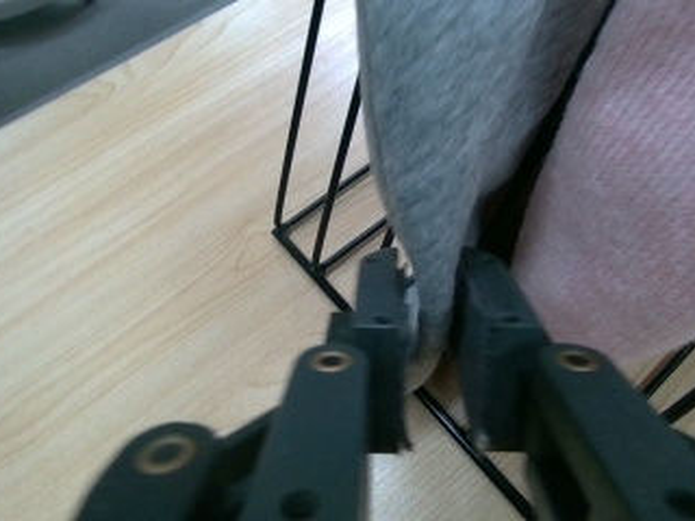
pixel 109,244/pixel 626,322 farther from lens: pixel 109,244
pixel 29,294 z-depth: 23.0 cm
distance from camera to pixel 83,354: 21.0 cm
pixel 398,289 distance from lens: 9.3 cm
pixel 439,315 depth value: 9.2 cm
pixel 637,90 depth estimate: 7.1 cm
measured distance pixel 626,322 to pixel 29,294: 24.9 cm
